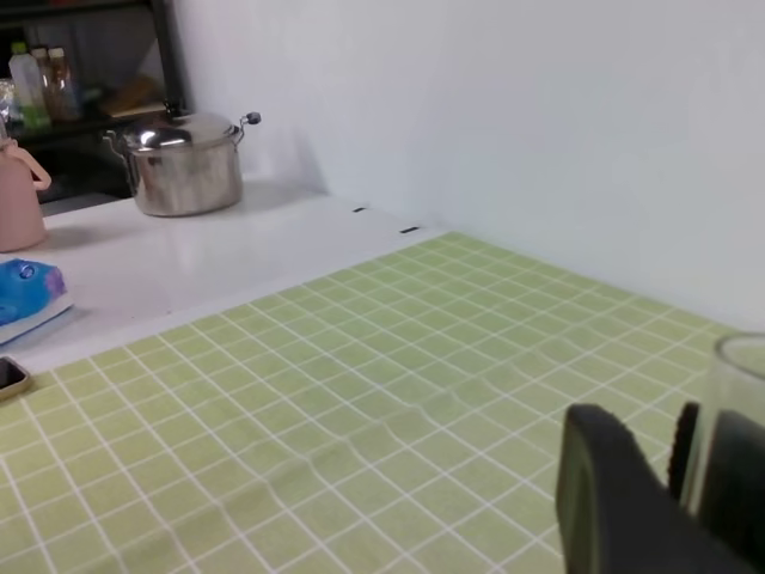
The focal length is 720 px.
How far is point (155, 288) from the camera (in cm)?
98.8
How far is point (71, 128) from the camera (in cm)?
176.4
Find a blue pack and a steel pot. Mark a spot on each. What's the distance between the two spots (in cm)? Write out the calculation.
Blue pack: at (32, 289), depth: about 88.8 cm
Steel pot: at (182, 160), depth: about 127.5 cm
Difference across the image: about 24.9 cm
Depth difference = 127.5 - 88.8 = 38.7 cm
Straight-line distance = sqrt(difference across the image^2 + depth difference^2) = sqrt(24.9^2 + 38.7^2) = 46.0 cm
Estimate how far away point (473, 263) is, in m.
0.986
